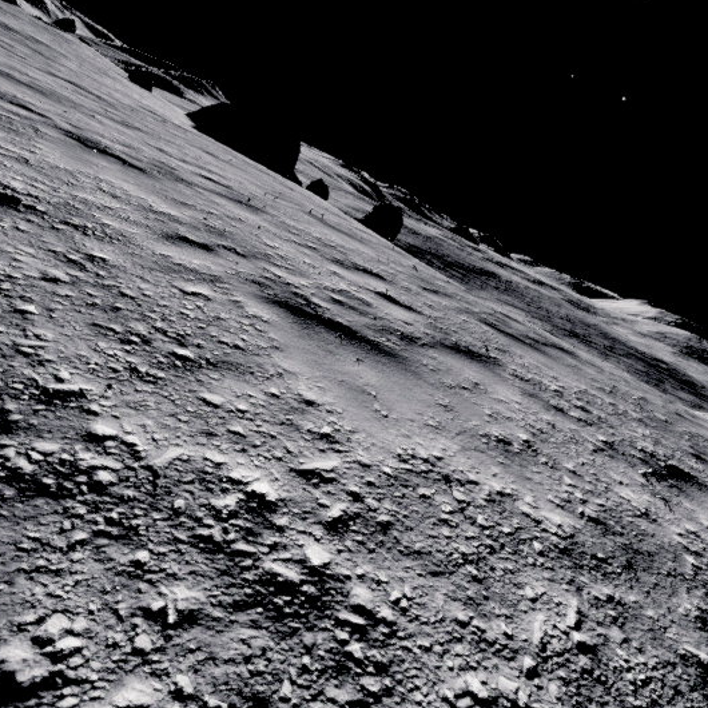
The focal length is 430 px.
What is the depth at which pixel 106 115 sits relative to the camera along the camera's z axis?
8570mm

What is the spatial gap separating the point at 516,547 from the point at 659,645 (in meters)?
0.62

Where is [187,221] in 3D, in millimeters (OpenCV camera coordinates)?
(-1578, -1252, 4193)

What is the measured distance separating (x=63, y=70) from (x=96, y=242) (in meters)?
14.7

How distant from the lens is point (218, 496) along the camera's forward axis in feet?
4.45

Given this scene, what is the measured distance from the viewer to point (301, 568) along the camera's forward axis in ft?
4.06

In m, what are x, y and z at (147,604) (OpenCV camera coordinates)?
(-0.48, 0.59, 0.98)

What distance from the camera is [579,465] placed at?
9.45 feet

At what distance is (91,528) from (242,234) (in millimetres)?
3991

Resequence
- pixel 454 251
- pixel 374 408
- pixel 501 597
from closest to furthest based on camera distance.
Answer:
pixel 501 597 < pixel 374 408 < pixel 454 251

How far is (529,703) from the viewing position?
114 centimetres

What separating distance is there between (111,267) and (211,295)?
0.57 meters

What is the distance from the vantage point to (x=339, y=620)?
114cm

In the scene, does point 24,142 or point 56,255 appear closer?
point 56,255

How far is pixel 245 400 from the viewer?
6.26 feet

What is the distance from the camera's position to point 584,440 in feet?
11.3

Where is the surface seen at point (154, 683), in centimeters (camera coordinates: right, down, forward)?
(-41, 68, 85)

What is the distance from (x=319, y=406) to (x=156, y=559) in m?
1.12

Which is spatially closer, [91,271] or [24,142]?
[91,271]

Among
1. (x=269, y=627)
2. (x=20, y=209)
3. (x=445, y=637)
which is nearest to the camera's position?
(x=269, y=627)

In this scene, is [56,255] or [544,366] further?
[544,366]

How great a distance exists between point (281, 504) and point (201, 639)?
1.67ft

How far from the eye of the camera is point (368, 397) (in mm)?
2445
